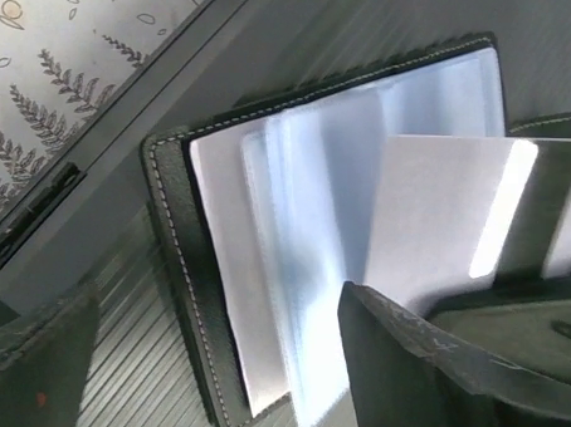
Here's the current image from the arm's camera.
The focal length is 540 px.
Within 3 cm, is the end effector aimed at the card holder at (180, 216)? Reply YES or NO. YES
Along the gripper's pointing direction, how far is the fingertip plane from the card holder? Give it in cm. 2.2 cm
